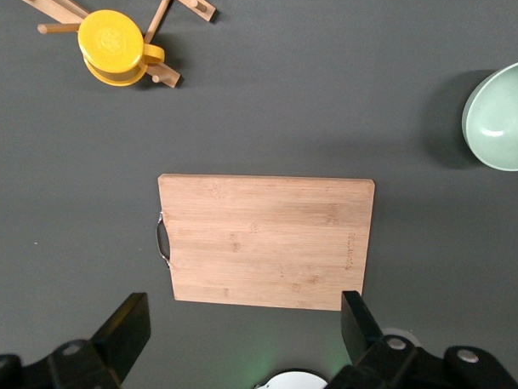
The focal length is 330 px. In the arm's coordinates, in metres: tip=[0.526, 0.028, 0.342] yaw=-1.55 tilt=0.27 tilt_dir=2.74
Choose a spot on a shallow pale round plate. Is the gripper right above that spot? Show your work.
Shallow pale round plate: pixel (499, 112)
Where the gripper would land: (285, 152)
Error right in the picture ≈ 0.285 m
Error up in the picture ≈ 0.056 m
Picture right, in the arm's axes = (cos(yaw), sin(yaw)) = (cos(-1.55), sin(-1.55)) = (0.021, -1.000)
Picture up, in the arm's axes = (-sin(yaw), cos(yaw)) = (1.000, 0.021)
Move = error right × picture right + error up × picture up = 0.285 × (0.021, -1.000) + 0.056 × (1.000, 0.021) = (0.062, -0.284) m
Goal = tip + move = (0.526, 0.028) + (0.062, -0.284) = (0.588, -0.256) m
Length of the move = √(0.062² + (-0.284)²) = 0.291 m
Lined up (within 0.02 m)? 0.291 ≥ 0.02, so no
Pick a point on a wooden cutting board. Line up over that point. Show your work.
Wooden cutting board: pixel (256, 240)
Where the gripper would land: (285, 152)
Error right in the picture ≈ -0.048 m
Error up in the picture ≈ -0.144 m
Picture right, in the arm's axes = (cos(yaw), sin(yaw)) = (cos(-1.55), sin(-1.55)) = (0.021, -1.000)
Picture up, in the arm's axes = (-sin(yaw), cos(yaw)) = (1.000, 0.021)
Move = error right × picture right + error up × picture up = -0.048 × (0.021, -1.000) + (-0.144) × (1.000, 0.021) = (-0.145, 0.045) m
Goal = tip + move = (0.526, 0.028) + (-0.145, 0.045) = (0.381, 0.073) m
Length of the move = √((-0.145)² + 0.045²) = 0.152 m
Lined up before moving (within 0.02 m)? 0.152 ≥ 0.02, so no
